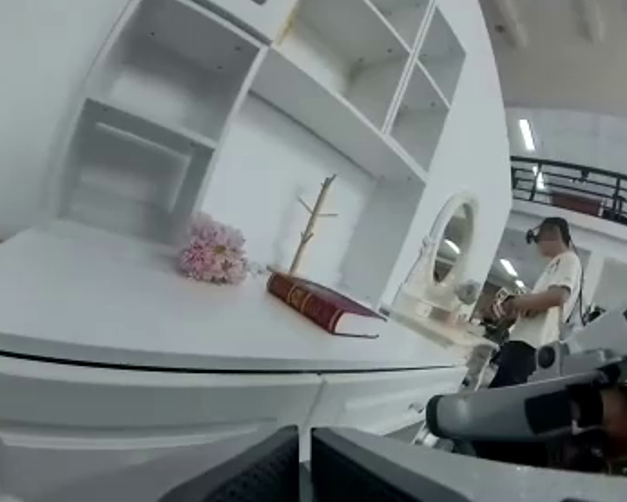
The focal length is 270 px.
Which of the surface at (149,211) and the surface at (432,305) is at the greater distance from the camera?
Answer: The surface at (432,305).
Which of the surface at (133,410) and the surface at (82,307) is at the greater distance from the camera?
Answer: The surface at (82,307).
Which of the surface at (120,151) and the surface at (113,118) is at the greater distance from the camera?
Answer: The surface at (120,151).
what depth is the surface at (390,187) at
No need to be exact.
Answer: ~109 centimeters.
